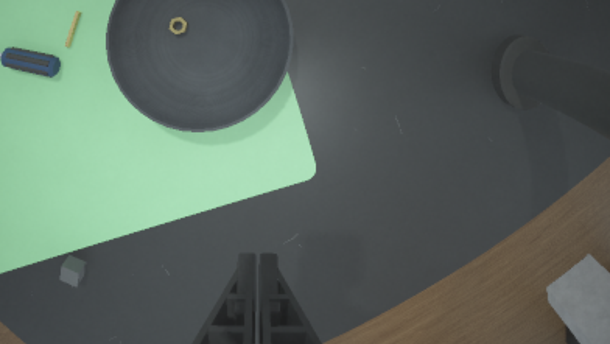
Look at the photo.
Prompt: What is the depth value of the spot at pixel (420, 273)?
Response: 48.8 centimeters

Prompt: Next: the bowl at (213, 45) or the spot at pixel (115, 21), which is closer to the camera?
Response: the spot at pixel (115, 21)

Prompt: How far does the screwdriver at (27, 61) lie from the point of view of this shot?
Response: 29.6 centimeters

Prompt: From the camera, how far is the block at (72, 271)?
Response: 39.6 centimeters

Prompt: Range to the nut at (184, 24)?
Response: 32.2 centimeters

